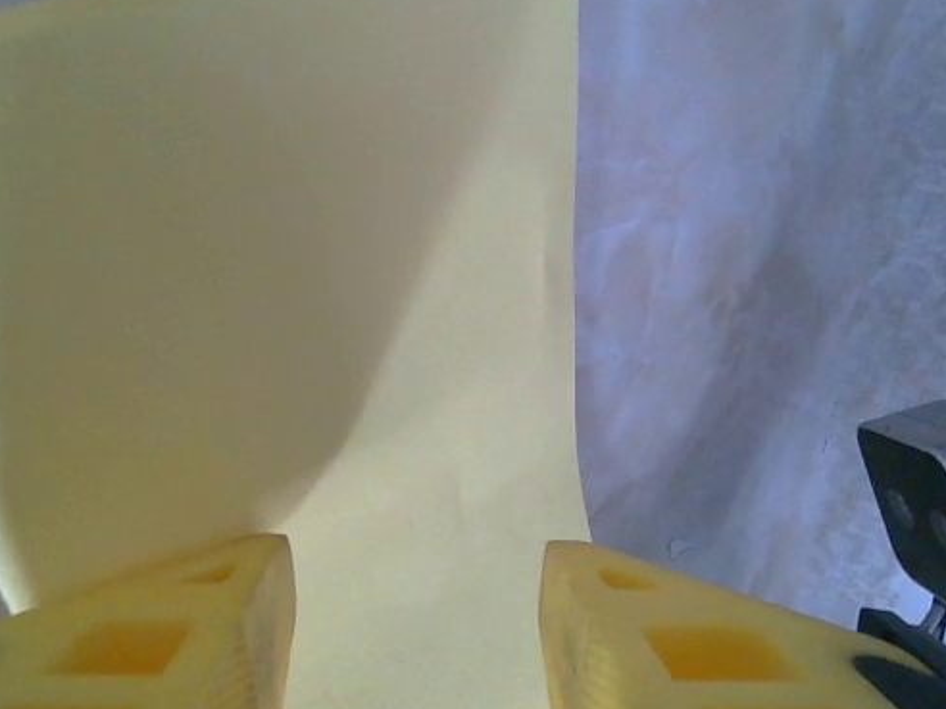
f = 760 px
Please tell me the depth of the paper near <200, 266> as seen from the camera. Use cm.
8.3
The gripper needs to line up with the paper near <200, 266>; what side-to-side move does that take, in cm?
left: 2.4
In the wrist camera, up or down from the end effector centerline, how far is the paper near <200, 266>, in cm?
up: 3.9
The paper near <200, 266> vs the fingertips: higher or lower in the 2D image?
higher
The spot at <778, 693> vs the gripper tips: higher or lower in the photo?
lower
